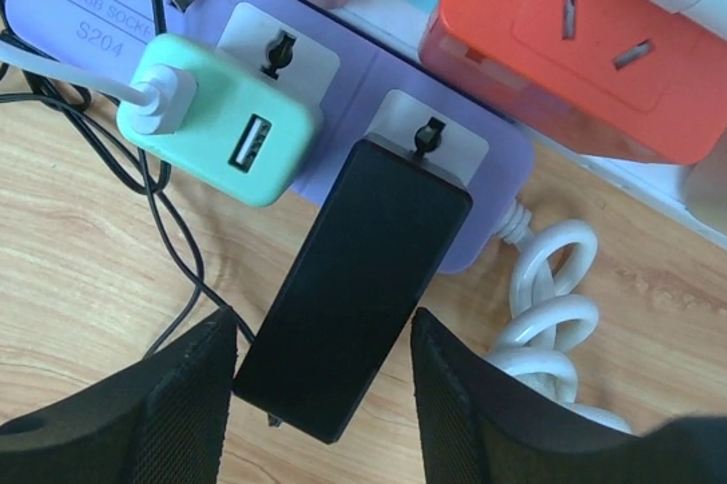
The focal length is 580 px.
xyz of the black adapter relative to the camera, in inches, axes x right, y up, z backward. (0.4, 0.3, -5.0)
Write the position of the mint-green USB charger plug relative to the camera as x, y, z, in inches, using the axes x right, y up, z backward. (-0.9, 0.9, -4.9)
